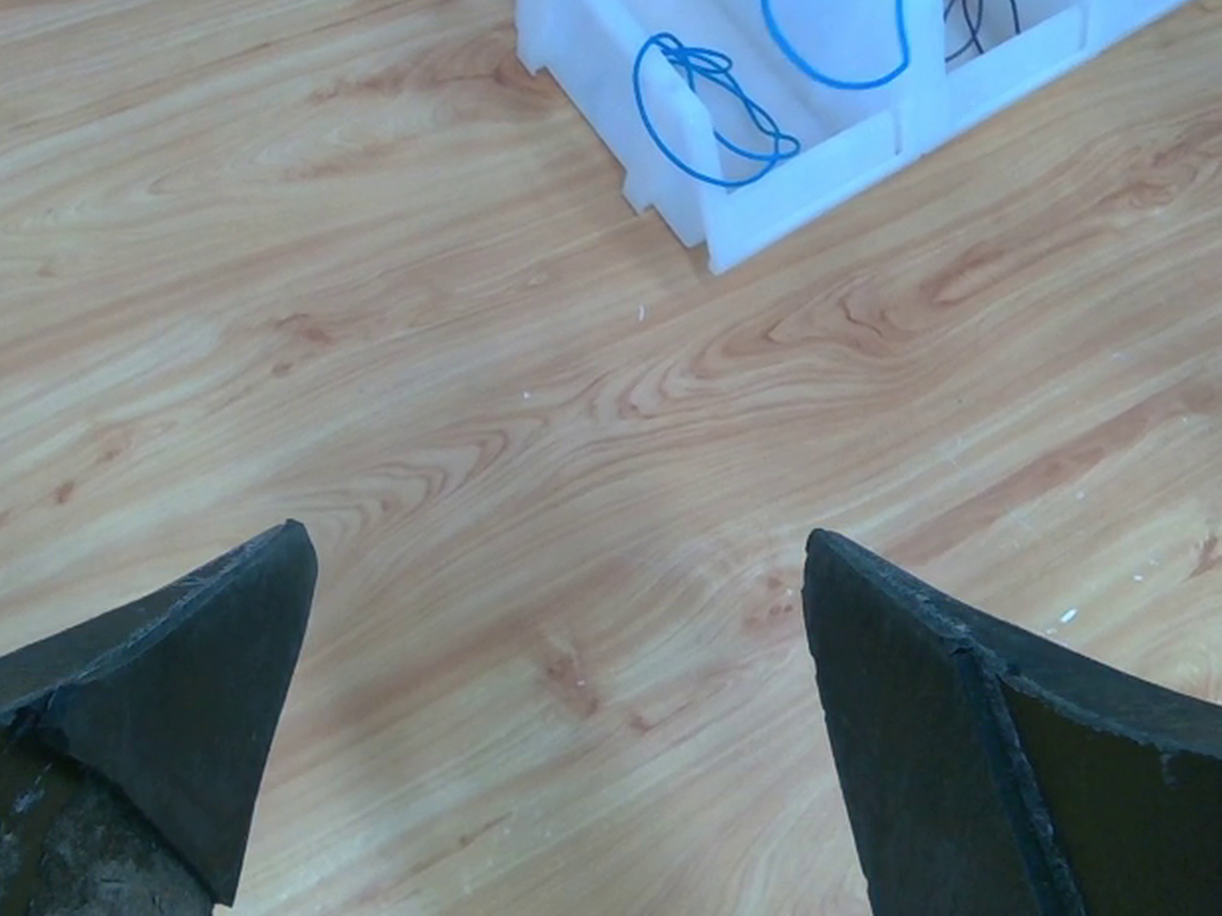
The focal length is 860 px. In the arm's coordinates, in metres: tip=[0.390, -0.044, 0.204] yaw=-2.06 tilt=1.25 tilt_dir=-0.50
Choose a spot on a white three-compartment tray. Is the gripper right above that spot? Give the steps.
White three-compartment tray: pixel (597, 6)
Where the gripper would land: (533, 668)
Error right in the image ~ 0.018 m
Error up in the image ~ 0.241 m
Image right, in the arm's axes = (cos(yaw), sin(yaw)) = (cos(-2.06), sin(-2.06)) = (-0.470, -0.883)
Image up, in the arm's axes = (-sin(yaw), cos(yaw)) = (0.883, -0.470)
Move = error right * image right + error up * image up = 0.018 * (-0.470, -0.883) + 0.241 * (0.883, -0.470) = (0.204, -0.129) m
Goal = tip + move = (0.390, -0.044) + (0.204, -0.129) = (0.594, -0.173) m
Length of the move = sqrt(0.204**2 + (-0.129)**2) = 0.241 m
Lined up (within 0.02 m)? 0.241 >= 0.02, so no
